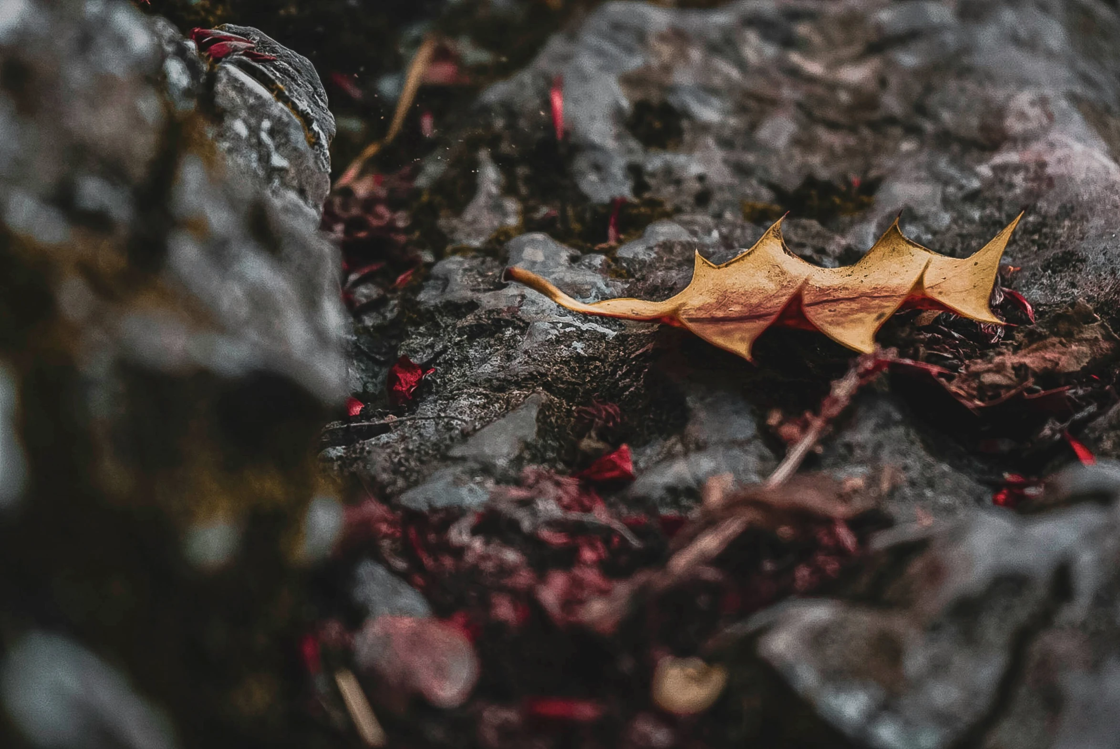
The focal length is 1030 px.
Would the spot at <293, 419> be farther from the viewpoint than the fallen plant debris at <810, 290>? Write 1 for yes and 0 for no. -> 0
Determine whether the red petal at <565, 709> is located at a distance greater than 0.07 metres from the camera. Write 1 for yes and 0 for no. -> 1
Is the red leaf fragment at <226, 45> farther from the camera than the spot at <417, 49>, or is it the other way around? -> spot at <417, 49>
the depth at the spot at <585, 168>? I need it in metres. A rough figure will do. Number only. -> 0.20
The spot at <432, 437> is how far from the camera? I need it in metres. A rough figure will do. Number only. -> 0.14
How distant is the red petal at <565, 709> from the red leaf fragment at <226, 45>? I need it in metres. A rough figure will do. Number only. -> 0.10
